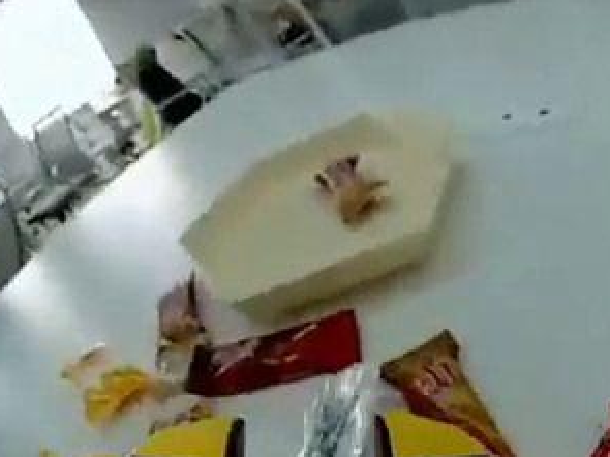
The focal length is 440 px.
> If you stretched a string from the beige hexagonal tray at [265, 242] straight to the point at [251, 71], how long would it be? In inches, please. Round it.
roughly 76 inches
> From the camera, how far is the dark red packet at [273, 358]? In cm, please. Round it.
It's 22 centimetres away.
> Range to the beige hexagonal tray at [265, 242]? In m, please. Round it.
It's 0.33 metres away.
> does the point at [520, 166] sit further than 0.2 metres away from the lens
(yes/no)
Yes
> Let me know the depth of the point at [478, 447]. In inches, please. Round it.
The camera is 3 inches from the point at [478, 447].
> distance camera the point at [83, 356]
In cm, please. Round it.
27 centimetres.
